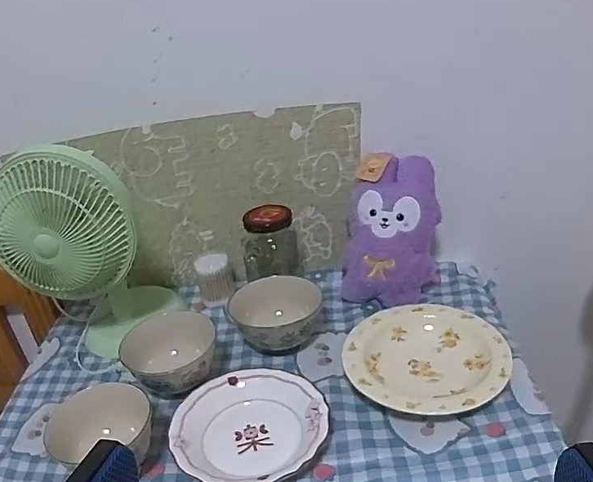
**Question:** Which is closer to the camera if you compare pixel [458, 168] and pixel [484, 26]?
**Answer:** When pixel [458, 168] and pixel [484, 26] are compared by distance to the camera, the closer is pixel [484, 26].

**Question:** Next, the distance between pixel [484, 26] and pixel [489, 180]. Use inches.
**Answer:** Going straight from pixel [484, 26] to pixel [489, 180] covers 9.9 inches.

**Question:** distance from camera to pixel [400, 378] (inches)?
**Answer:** The distance from the camera to pixel [400, 378] is 23.1 inches.

